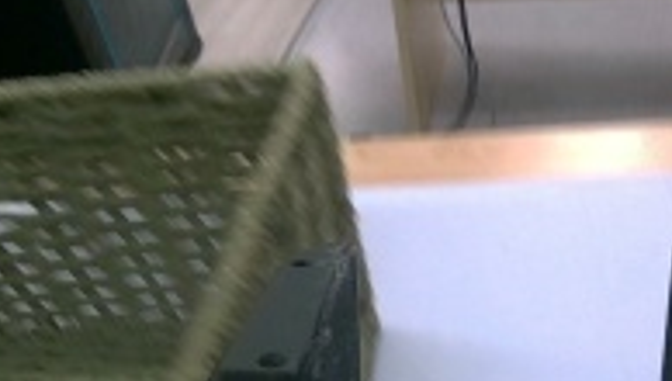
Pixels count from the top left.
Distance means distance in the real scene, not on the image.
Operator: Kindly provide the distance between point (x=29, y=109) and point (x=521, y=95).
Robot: 1734 millimeters
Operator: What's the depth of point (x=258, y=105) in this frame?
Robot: 250 millimeters
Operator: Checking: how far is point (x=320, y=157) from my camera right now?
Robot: 232 millimeters
